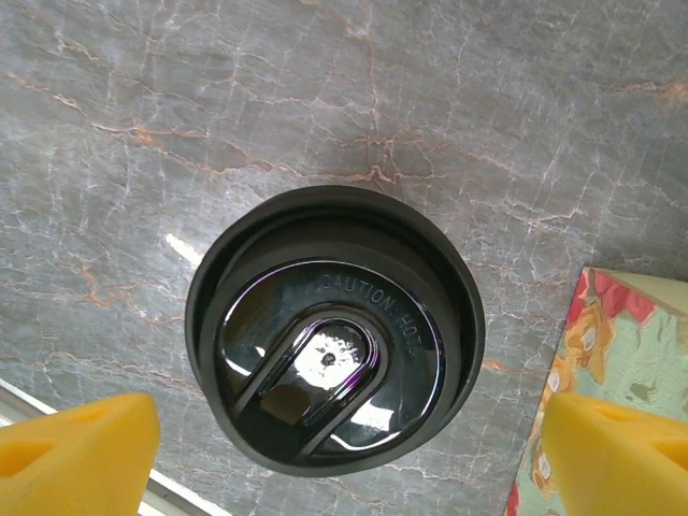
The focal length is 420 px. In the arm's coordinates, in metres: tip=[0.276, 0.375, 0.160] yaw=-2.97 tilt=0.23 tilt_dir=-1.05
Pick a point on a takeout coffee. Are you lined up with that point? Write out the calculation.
Takeout coffee: pixel (333, 360)
Going straight down, the gripper lands at: (355, 367)
Gap right in the image: about -0.006 m
Gap up in the image: about 0.001 m
Image right, in the arm's axes = (cos(yaw), sin(yaw)) = (cos(-2.97), sin(-2.97)) = (-0.985, -0.171)
Image up, in the arm's axes = (-sin(yaw), cos(yaw)) = (0.171, -0.985)
Move = gap right * image right + gap up * image up = -0.006 * (-0.985, -0.171) + 0.001 * (0.171, -0.985) = (0.006, 0.000) m
New position = tip + move = (0.276, 0.375) + (0.006, 0.000) = (0.282, 0.375) m
Distance to move = sqrt(0.006^2 + 0.000^2) = 0.006 m
Lined up (within 0.02 m)? 0.006 < 0.02, so yes
